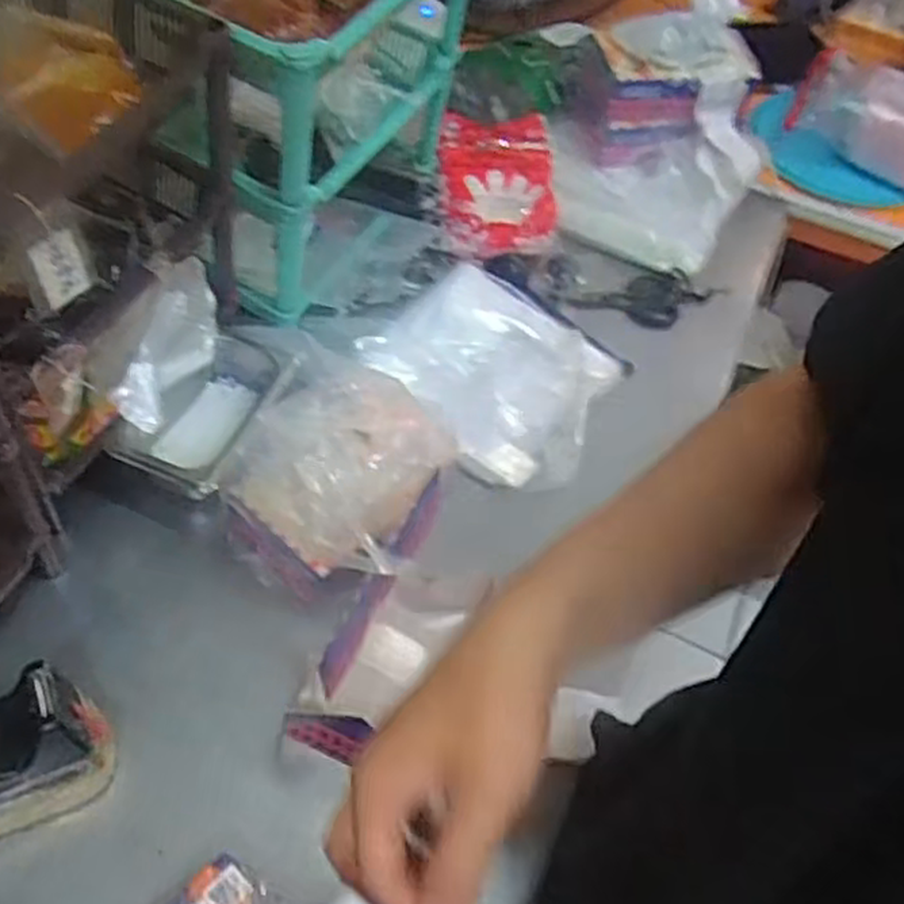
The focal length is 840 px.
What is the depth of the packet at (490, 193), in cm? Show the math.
Opposite edges: (496, 122), (496, 256)
Real size ≈ 15.5 cm
Size in the image = 256 - 122 = 134 px
Depth = focal length × real size / size in the image = 840 × 15.5 / 134 = 97.2 cm
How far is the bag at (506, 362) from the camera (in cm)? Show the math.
Opposite edges: (366, 336), (568, 480)
Real size ≈ 24.5 cm
Size in the image = √((568 - 366)² + (480 - 336)²) = 248 px
Depth = focal length × real size / size in the image = 840 × 24.5 / 248 = 83.0 cm
